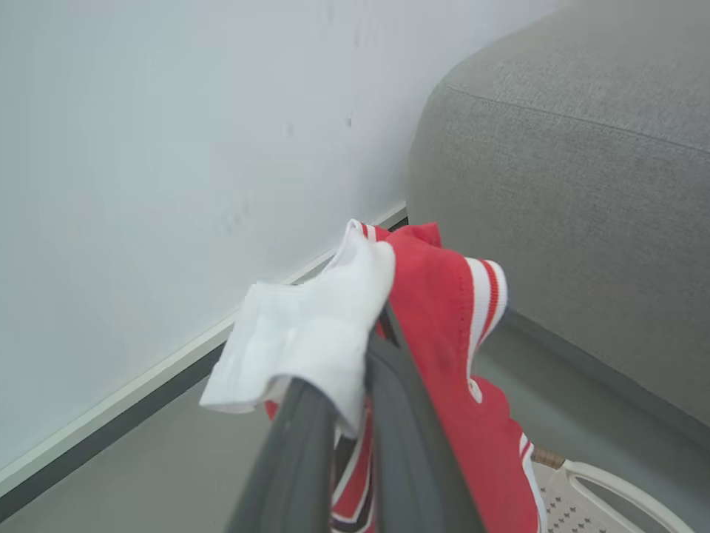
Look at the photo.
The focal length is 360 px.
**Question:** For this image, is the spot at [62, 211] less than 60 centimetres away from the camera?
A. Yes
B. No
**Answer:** A

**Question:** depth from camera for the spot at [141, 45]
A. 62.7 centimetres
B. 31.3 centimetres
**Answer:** B

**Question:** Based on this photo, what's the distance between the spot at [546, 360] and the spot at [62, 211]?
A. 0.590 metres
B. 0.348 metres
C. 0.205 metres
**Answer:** A

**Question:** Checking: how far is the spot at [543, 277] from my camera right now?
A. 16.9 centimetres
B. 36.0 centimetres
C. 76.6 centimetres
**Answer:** B

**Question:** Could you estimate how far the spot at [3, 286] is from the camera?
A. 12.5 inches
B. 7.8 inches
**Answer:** A

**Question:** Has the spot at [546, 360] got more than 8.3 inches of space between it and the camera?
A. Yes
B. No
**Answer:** A

